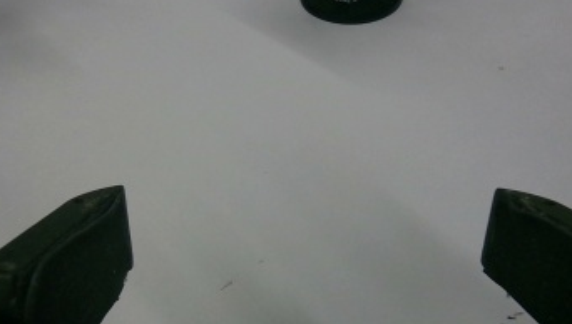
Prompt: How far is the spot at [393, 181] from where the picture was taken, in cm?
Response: 19.6

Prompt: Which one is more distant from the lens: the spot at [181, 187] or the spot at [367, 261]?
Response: spot at [181, 187]

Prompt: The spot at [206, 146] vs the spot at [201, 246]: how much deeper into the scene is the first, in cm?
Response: 4.0

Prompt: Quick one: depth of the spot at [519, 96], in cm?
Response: 22.8

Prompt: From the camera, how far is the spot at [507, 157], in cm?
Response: 20.1

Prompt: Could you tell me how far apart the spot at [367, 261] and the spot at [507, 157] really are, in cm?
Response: 10.1

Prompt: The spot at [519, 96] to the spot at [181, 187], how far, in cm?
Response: 21.0

